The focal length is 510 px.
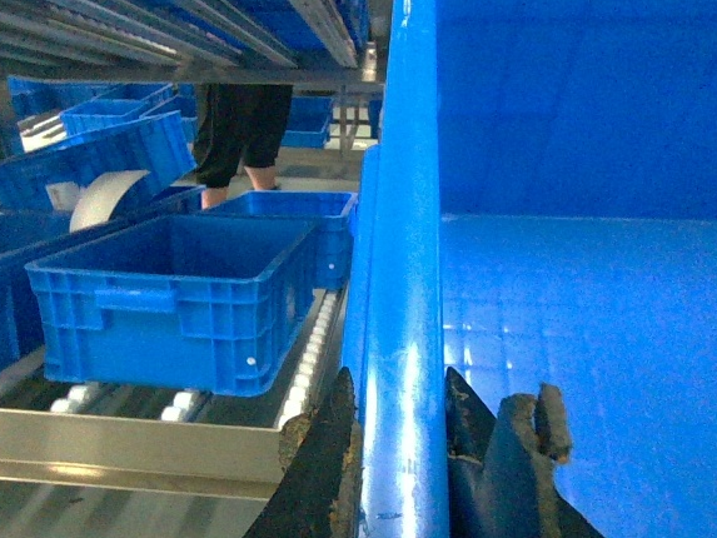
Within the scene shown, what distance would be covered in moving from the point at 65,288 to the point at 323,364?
1.302 feet

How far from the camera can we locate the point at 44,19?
2.483ft

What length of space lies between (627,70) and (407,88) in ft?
0.43

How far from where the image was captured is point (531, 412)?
0.220 feet

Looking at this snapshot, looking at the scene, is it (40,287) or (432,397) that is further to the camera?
(40,287)

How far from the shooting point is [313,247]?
100.5 centimetres

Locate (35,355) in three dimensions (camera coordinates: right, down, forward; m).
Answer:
(-0.460, 0.124, 0.714)

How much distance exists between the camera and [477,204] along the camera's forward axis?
313 millimetres

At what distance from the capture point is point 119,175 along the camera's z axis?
101.6 cm

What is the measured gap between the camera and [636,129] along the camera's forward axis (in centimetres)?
26.1

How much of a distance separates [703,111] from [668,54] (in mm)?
48

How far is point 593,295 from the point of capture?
0.28 meters

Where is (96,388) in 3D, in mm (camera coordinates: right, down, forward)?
(-358, 164, 688)

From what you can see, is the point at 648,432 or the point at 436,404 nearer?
the point at 436,404

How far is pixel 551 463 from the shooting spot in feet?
0.21

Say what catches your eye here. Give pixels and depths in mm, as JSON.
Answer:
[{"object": "white roll", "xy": [104, 199], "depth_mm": 968}, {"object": "ribbed blue box", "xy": [180, 298], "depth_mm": 603}]

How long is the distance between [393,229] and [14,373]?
74.1cm

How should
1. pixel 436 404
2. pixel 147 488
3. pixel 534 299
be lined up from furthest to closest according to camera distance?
pixel 147 488 → pixel 534 299 → pixel 436 404
